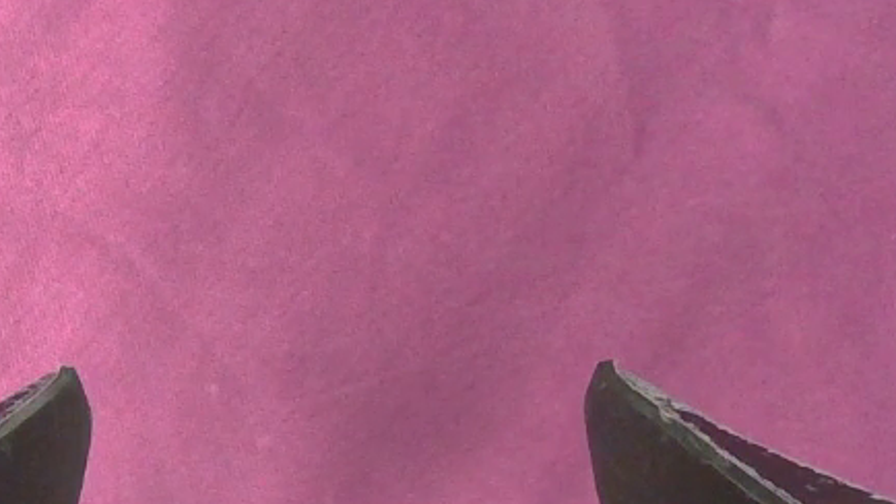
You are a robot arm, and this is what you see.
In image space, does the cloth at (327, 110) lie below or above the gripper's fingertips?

above

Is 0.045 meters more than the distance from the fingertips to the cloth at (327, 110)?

no

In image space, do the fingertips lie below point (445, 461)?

no

